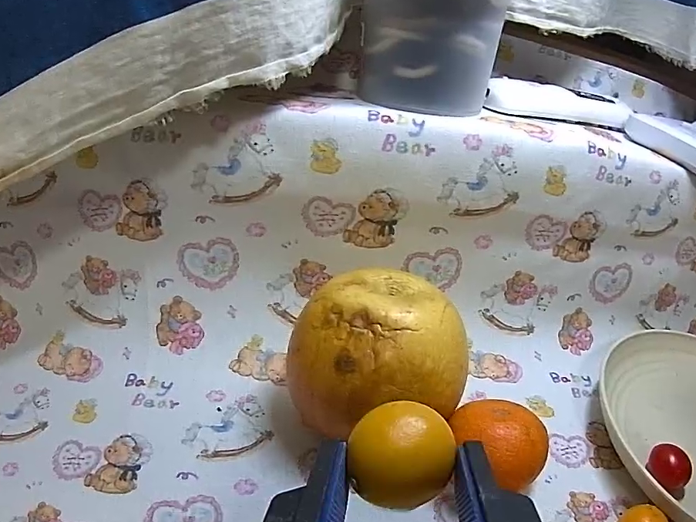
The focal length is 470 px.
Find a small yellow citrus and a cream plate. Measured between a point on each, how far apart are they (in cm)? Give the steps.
Small yellow citrus: pixel (402, 463), depth ≈ 11.3 cm
Cream plate: pixel (653, 385), depth ≈ 29.4 cm
Difference across the image ≈ 17.8 cm
Depth difference = 29.4 - 11.3 = 18.1 cm
Total distance = √(difference across the image² + depth difference²) = √(17.8² + 18.1²) = 25.4 cm
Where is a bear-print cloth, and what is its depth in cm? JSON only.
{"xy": [13, 356], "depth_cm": 23.4}
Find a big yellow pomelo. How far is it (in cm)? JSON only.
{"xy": [378, 351], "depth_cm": 19.2}
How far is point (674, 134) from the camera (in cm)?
26.6
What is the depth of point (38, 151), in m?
0.154
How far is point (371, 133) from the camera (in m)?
0.227
